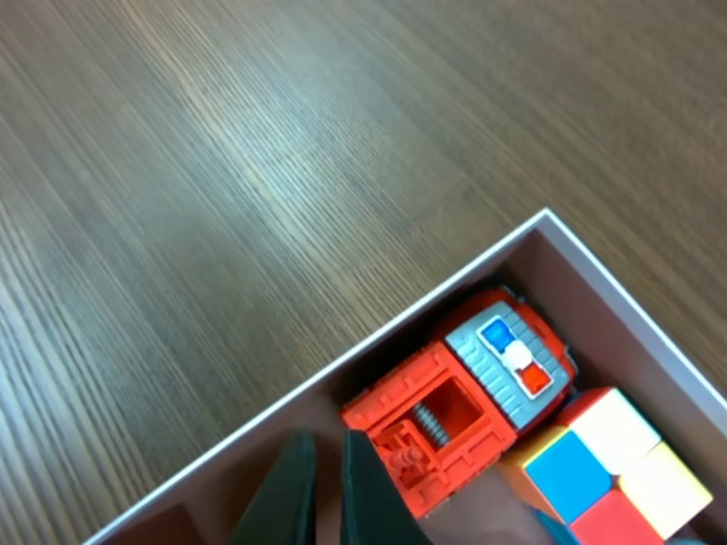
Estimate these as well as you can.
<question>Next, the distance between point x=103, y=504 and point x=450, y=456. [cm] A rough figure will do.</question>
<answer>18 centimeters</answer>
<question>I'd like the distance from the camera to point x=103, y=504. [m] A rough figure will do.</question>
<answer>0.23 meters</answer>
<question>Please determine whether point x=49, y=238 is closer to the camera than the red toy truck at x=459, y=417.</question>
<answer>nope</answer>
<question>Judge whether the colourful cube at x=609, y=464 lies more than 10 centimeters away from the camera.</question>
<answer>yep</answer>
